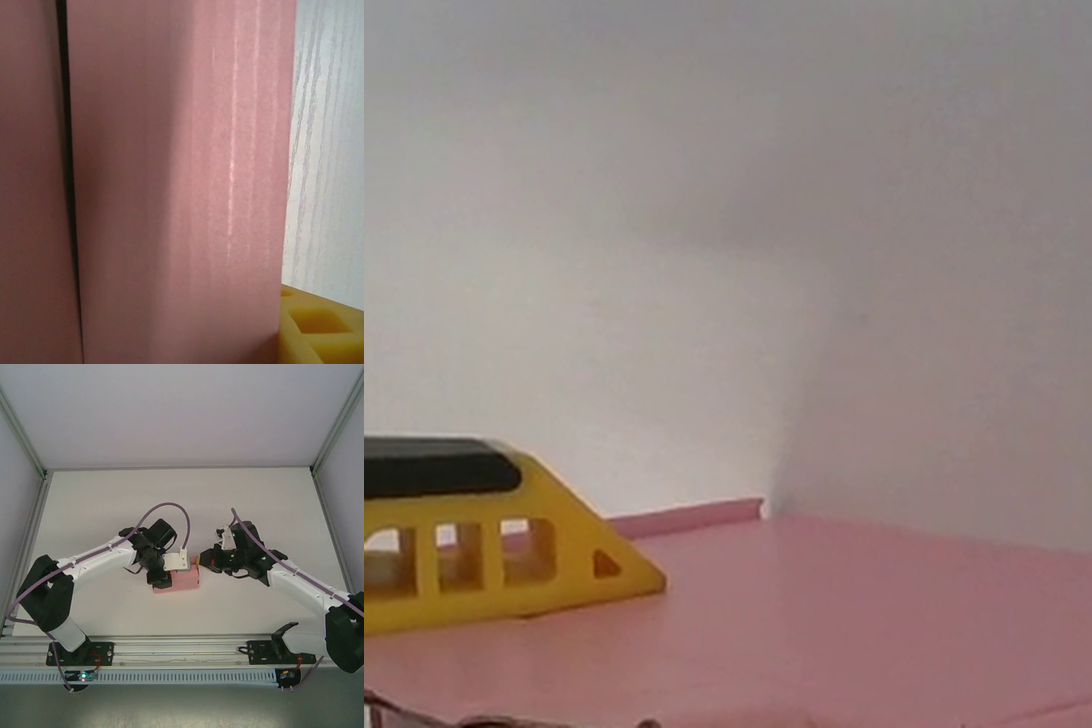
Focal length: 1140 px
Taking 30 inches as the threshold, is the spot at pixel column 656, row 365 beyond it from the camera? Reply YES or NO.
NO
Does the gap between the lens and the spot at pixel column 785, row 1 exceed 8 inches? Reply YES or NO.
YES
How far is the spot at pixel column 936, row 289 from where the picture was taken? I need it in inches. Number only.
9.2
